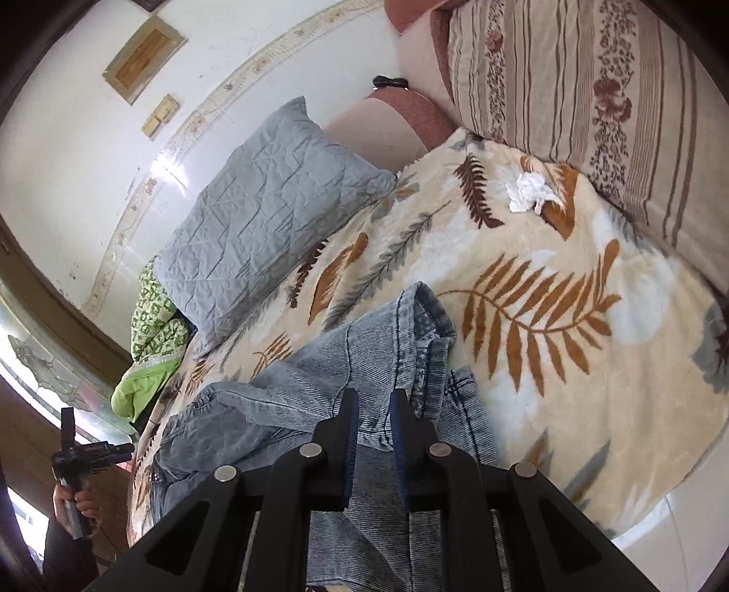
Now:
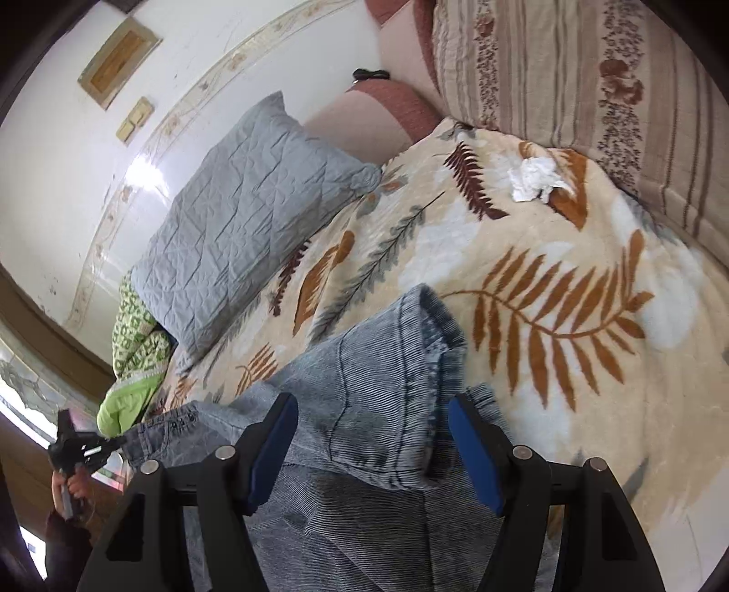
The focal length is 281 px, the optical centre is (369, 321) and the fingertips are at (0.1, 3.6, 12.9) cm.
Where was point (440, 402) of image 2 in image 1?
[427, 380]
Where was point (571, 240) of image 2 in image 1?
[556, 248]
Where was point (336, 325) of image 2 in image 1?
[347, 316]
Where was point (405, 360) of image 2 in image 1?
[399, 342]
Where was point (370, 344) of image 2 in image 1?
[371, 328]
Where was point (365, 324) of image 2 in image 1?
[369, 313]
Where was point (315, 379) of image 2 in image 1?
[325, 358]
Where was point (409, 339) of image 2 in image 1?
[403, 325]
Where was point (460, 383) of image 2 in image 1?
[445, 364]
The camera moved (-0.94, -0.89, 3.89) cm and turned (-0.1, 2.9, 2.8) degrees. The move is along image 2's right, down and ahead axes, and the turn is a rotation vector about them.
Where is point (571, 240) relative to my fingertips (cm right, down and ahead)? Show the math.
Same point in image 1: (556, 248)
Lens distortion: too large to triangulate
Depth ≈ 18.3 cm
Right of the camera ≈ 17.0 cm
Down from the camera ≈ -6.8 cm
Offset = (right, down, depth) − fingertips = (17.0, -6.8, 18.3) − (0.1, 3.6, 12.9) = (16.9, -10.4, 5.4) cm
Between the fingers? no
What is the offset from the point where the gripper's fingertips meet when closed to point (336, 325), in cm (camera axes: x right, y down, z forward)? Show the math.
Same point in image 1: (347, 316)
Lens distortion: small
With the camera's turn undone = (347, 316) rotated by (0.1, -2.9, -2.8) degrees = (332, 317)
Disparity in y = 317 − 325 = -8 px, too small to triangulate
Depth ≈ 29.7 cm
Right of the camera = (x − centre x) × depth ÷ focal length = (336 − 369) × 29.7 ÷ 281 = -3.5 cm
Down from the camera = (y − centre y) × depth ÷ focal length = (325 − 321) × 29.7 ÷ 281 = 0.4 cm
Offset = (right, down, depth) − fingertips = (-3.5, 0.4, 29.7) − (0.1, 3.6, 12.9) = (-3.6, -3.2, 16.8) cm
Between the fingers? no
